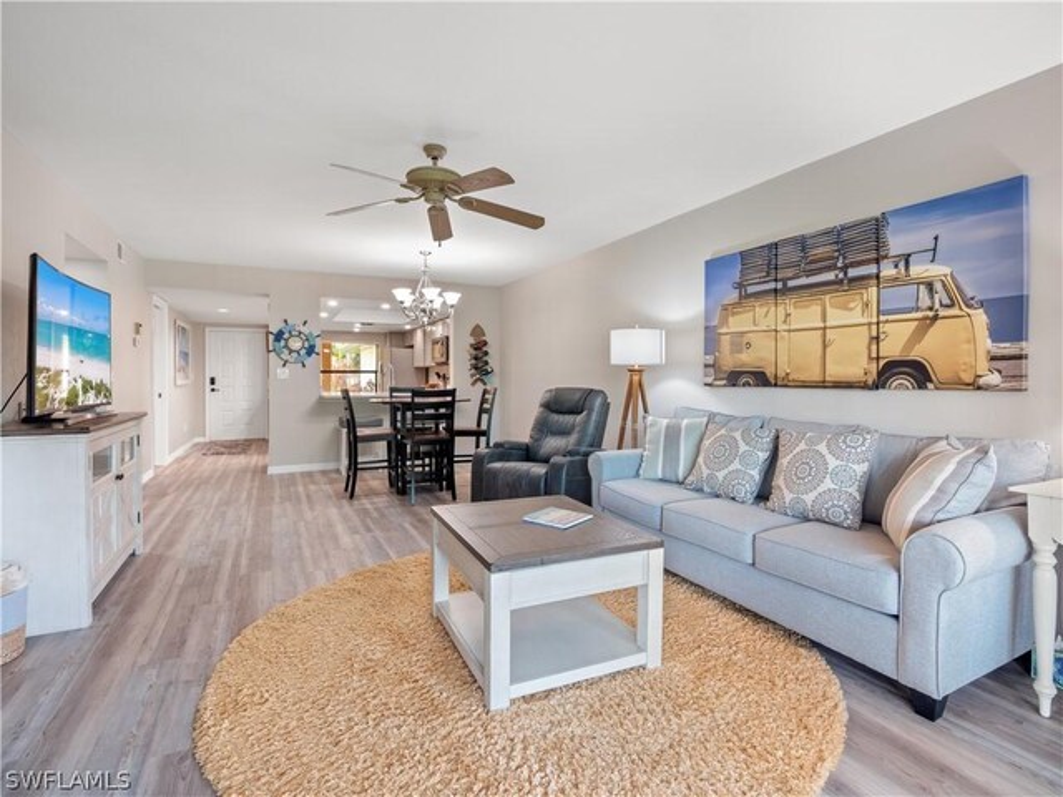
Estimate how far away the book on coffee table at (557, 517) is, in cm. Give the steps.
Edges: (522, 518), (592, 515)
Actual span ~ 29.3 cm
Apparent span = sqrt((592 - 522)**2 + (518 - 515)**2) = 70 px
Focal length ~ 540 px
Depth = focal length * actual span / apparent span = 540 * 29.3 / 70 = 226.0 cm
